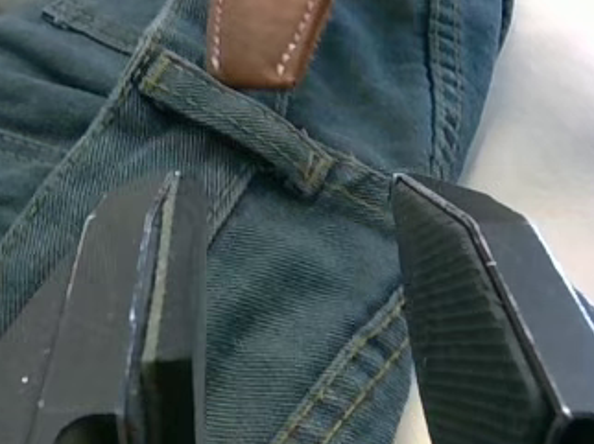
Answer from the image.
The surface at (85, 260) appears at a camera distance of 72 millimeters.
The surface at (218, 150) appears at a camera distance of 213 millimeters.
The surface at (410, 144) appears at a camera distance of 232 millimeters.
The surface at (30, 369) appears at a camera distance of 62 millimeters.
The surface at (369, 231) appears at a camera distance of 207 millimeters.
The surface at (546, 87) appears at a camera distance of 278 millimeters.
